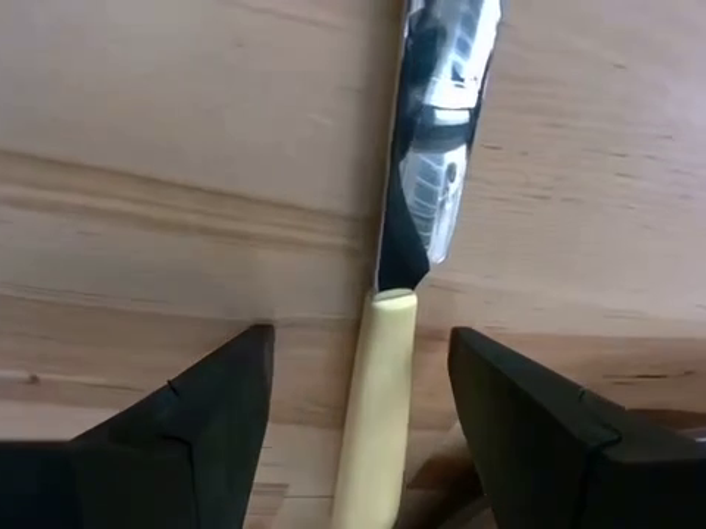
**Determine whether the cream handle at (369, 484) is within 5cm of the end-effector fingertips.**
yes

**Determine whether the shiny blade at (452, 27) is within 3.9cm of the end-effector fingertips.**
no

